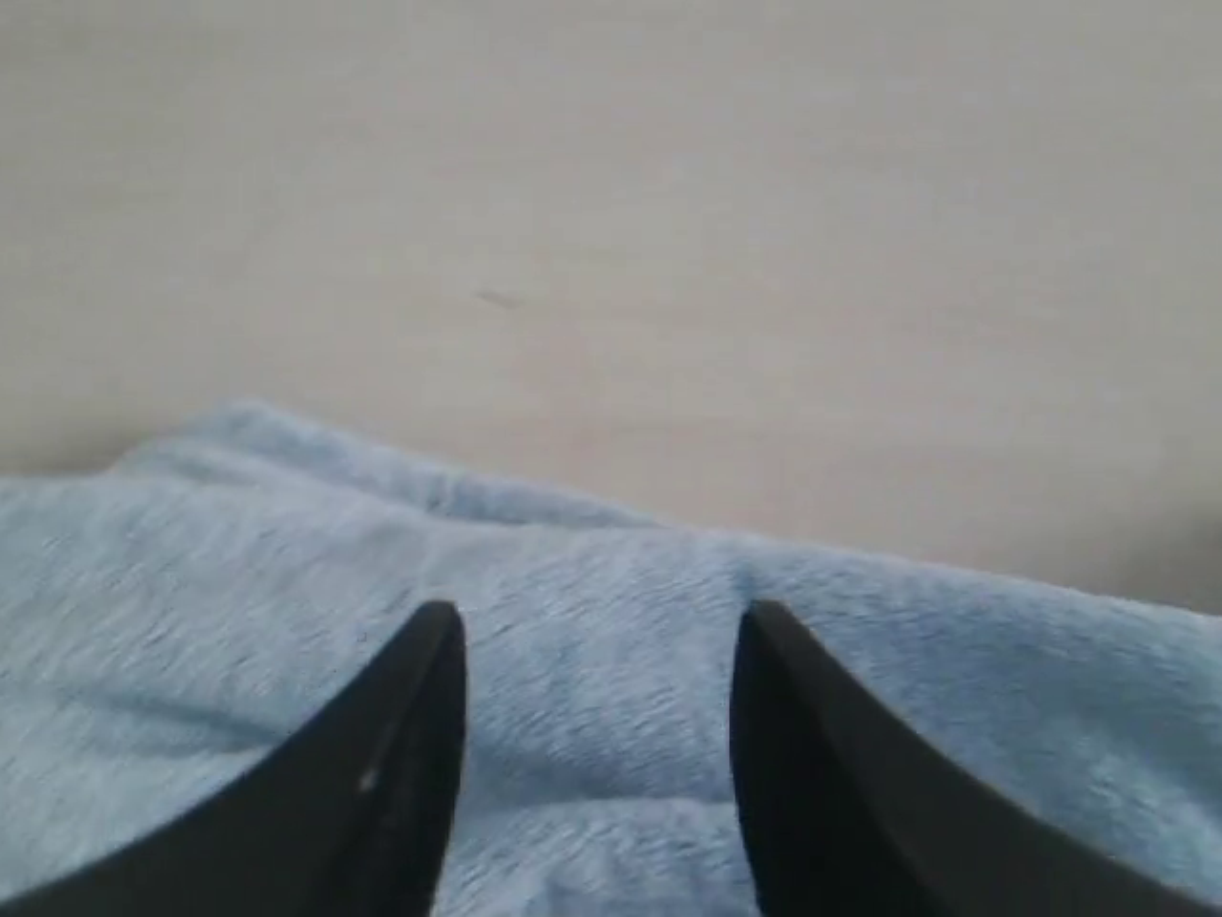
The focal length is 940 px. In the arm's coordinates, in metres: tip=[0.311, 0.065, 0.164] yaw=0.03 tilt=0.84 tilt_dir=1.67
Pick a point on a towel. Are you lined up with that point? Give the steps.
Towel: at (197, 591)
Spot straight below the gripper: (635, 790)
Error right in the image ≈ -0.113 m
Error up in the image ≈ 0.047 m
Image right, in the arm's axes = (cos(yaw), sin(yaw)) = (cos(0.03), sin(0.03)) = (1.000, 0.030)
Image up, in the arm's axes = (-sin(yaw), cos(yaw)) = (-0.030, 1.000)
Move = error right · image right + error up · image up = -0.113 · (1.000, 0.030) + 0.047 · (-0.030, 1.000) = (-0.114, 0.044) m
New position = tip + move = (0.311, 0.065) + (-0.114, 0.044) = (0.197, 0.109) m
Distance to move = √((-0.114)² + 0.044²) = 0.122 m
Lined up (within 0.02 m)? 0.122 ≥ 0.02, so no
